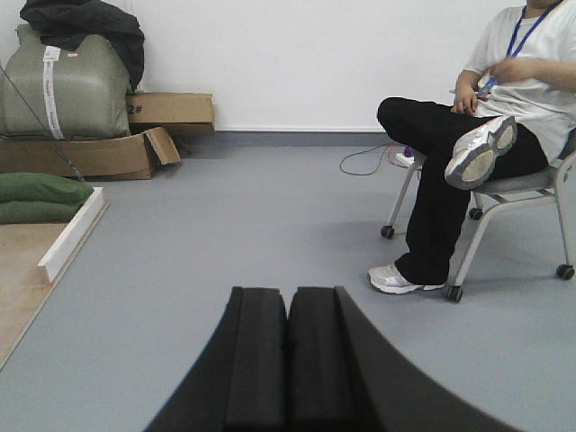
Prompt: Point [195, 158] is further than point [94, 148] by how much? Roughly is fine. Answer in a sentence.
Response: Depth difference is 0.5 m.

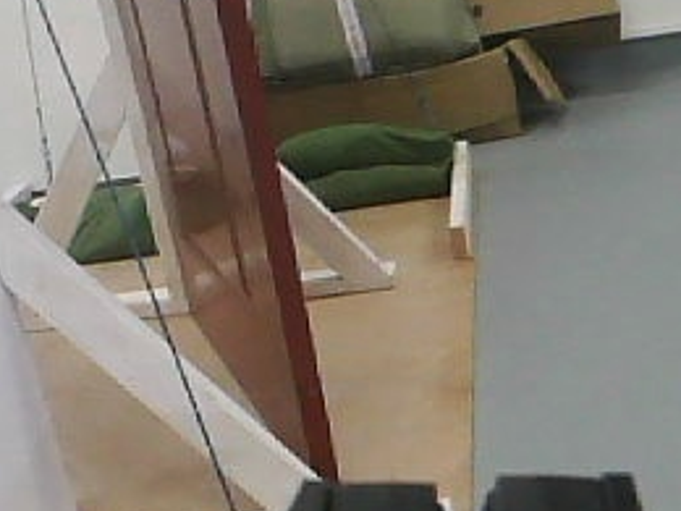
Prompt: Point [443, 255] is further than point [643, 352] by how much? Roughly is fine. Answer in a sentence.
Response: Depth difference is 0.6 m.

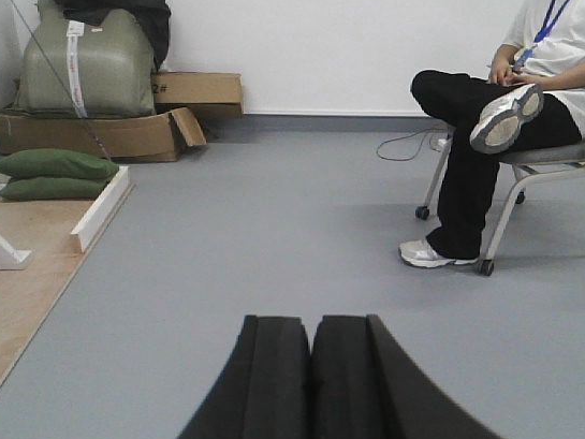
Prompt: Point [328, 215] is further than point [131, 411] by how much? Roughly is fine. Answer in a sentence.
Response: Depth difference is 0.9 m.

